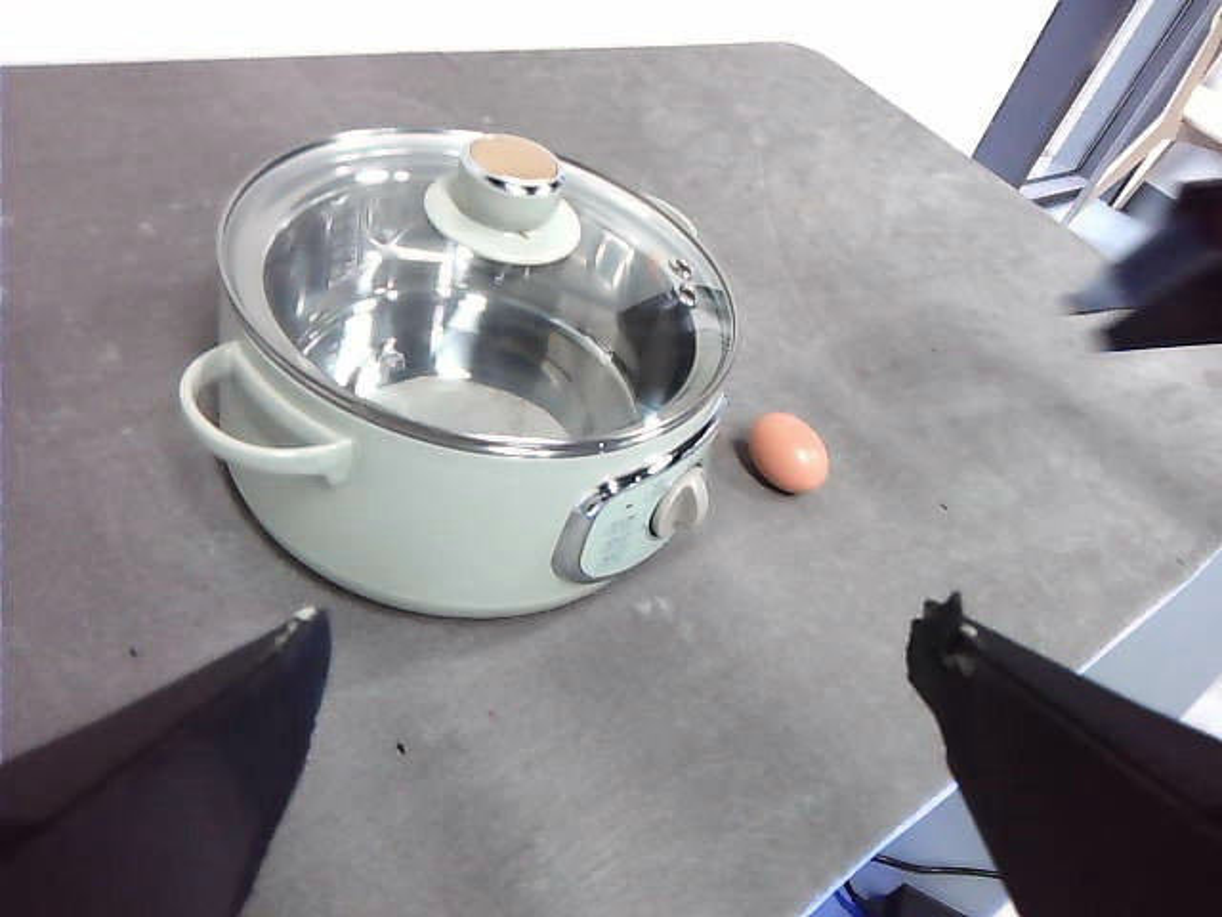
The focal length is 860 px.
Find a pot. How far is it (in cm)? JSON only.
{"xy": [468, 363], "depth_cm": 53.7}
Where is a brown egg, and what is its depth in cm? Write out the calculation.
Pixel: (787, 449)
Opposite edges: (756, 420), (820, 485)
Size in the image = √((820 − 756)² + (485 − 420)²) = 91 px
Actual size ≈ 5.9 cm
Depth = focal length × actual size ÷ size in the image = 860 × 5.9 ÷ 91 = 55.8 cm
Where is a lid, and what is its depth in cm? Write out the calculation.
Pixel: (478, 253)
Opposite edges: (219, 264), (732, 318)
Size in the image = √((732 − 219)² + (318 − 264)²) = 516 px
Actual size ≈ 23.7 cm
Depth = focal length × actual size ÷ size in the image = 860 × 23.7 ÷ 516 = 39.5 cm
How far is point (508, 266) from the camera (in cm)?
38.2
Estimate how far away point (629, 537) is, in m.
0.397
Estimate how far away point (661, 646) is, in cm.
45.7
